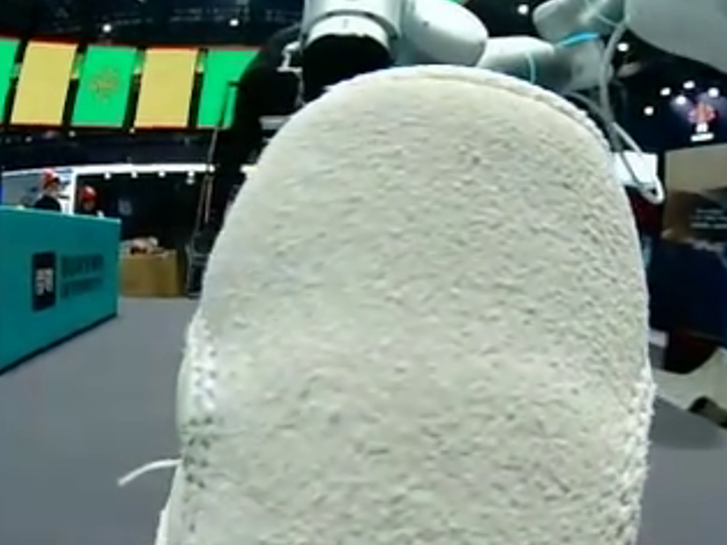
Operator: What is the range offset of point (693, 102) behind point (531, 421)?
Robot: 151.5 inches.
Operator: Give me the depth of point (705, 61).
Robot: Somewhere near 15.7 inches.
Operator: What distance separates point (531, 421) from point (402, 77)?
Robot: roughly 1.9 inches
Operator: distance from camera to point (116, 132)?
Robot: About 186.9 inches from the camera.
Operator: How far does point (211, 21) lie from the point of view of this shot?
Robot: Its depth is about 197.9 inches.
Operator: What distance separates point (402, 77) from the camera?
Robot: Point (402, 77) sits about 2.6 inches away.
